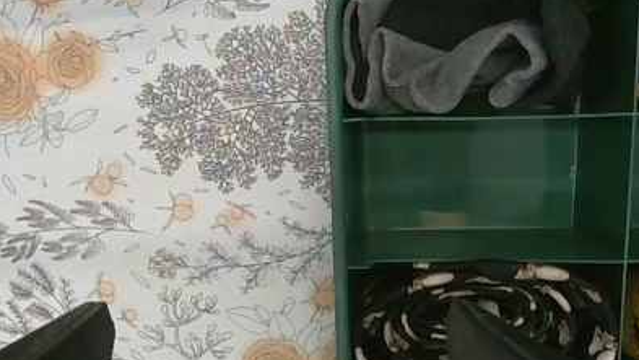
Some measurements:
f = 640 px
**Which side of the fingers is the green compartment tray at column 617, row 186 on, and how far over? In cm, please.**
right 14.0

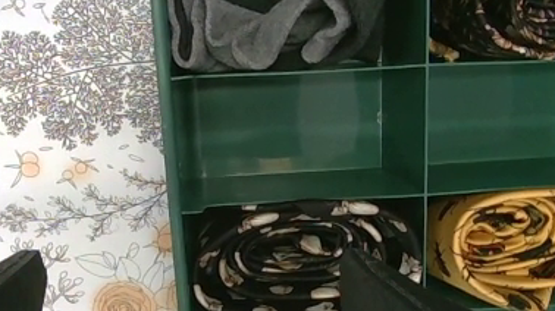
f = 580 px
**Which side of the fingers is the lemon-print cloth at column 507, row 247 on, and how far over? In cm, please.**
right 16.2

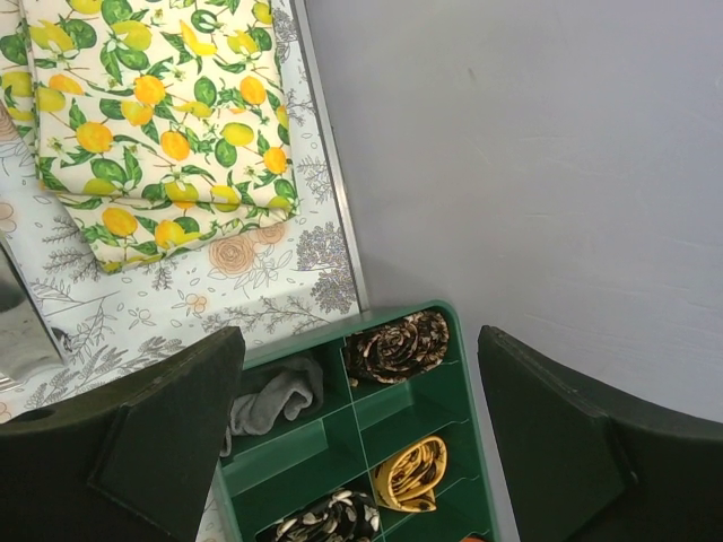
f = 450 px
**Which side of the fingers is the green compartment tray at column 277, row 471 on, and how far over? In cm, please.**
left 7.4

